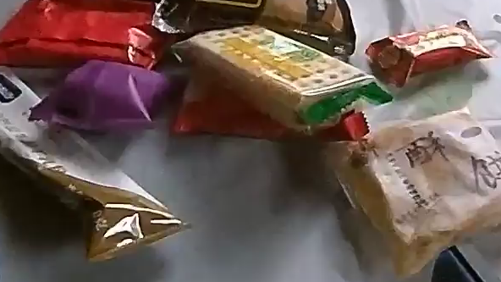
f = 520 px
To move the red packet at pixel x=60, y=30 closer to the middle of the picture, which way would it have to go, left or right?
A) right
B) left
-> A)
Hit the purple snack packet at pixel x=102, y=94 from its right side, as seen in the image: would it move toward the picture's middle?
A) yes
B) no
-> B)
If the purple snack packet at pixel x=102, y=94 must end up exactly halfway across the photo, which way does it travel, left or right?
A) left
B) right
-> B)
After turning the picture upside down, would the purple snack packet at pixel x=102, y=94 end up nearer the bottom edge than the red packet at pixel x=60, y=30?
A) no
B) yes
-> A)
